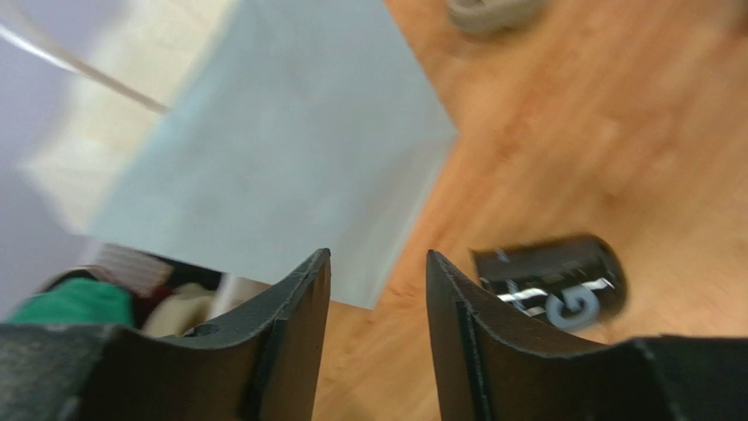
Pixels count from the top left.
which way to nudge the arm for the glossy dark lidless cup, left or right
Right.
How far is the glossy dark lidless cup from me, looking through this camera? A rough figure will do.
~255 mm.
